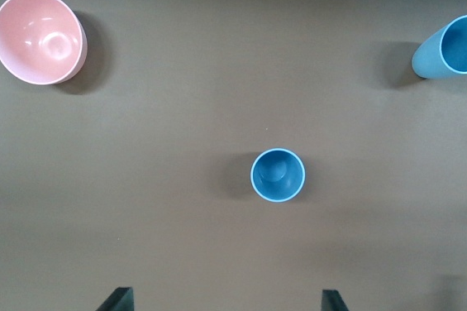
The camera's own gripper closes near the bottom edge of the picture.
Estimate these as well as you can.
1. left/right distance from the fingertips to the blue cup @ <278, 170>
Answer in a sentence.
Taken left-right from the claw, the blue cup @ <278, 170> is located 61 mm right.
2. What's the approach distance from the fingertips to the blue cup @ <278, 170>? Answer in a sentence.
The gripper's remaining advance to be level with the blue cup @ <278, 170> is 404 mm.
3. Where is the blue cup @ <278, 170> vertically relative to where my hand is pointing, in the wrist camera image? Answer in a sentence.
In the eye-in-hand camera, the up/down gap between the gripper's aim and the blue cup @ <278, 170> is 31 mm up.
